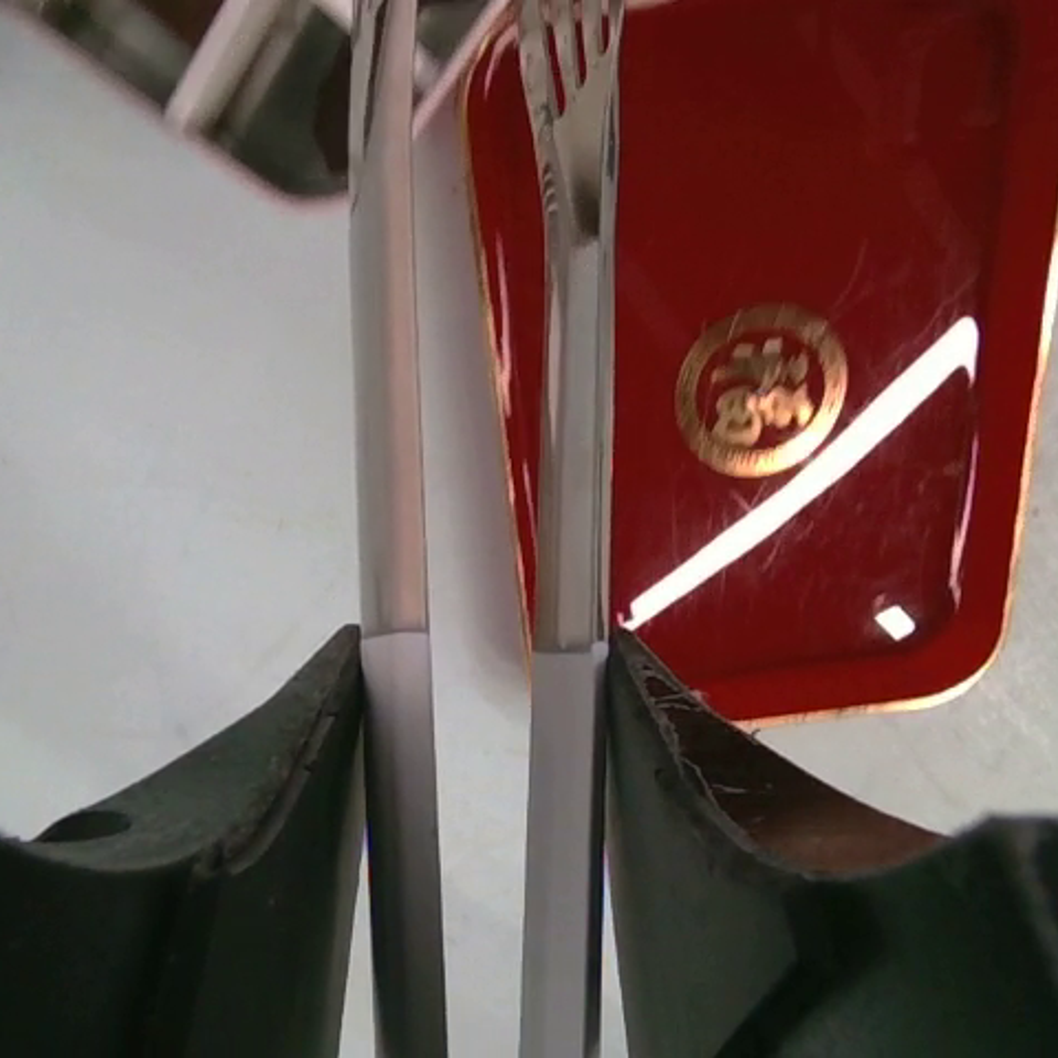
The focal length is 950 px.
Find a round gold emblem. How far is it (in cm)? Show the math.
Pixel: (765, 362)
Edge pixels: (760, 307), (760, 477)
Apparent size = 477 - 307 = 170 px
Physical size ≈ 5.6 cm
Depth = focal length · physical size / apparent size = 950 · 5.6 / 170 = 31.3 cm
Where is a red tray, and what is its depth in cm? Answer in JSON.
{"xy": [849, 126], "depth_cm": 27.2}
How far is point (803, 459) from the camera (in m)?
0.316
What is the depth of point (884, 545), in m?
0.332
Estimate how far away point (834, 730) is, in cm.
37.0
